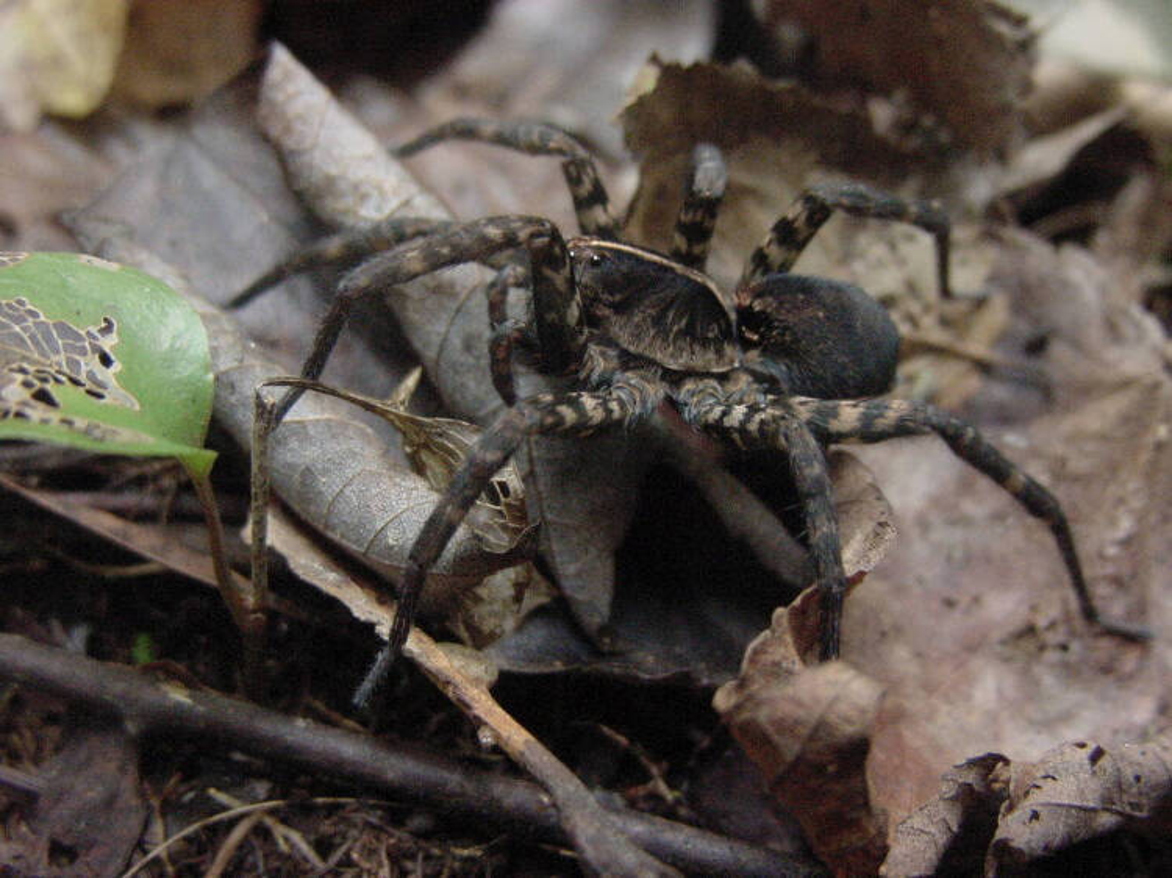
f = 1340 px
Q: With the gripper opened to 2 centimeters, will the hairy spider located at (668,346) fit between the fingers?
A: No.
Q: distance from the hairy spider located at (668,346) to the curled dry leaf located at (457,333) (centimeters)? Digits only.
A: 1.6
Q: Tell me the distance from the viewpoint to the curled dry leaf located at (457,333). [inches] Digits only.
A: 3.9
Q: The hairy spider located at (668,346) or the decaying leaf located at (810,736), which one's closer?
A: decaying leaf
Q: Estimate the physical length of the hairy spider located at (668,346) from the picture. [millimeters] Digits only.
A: 70
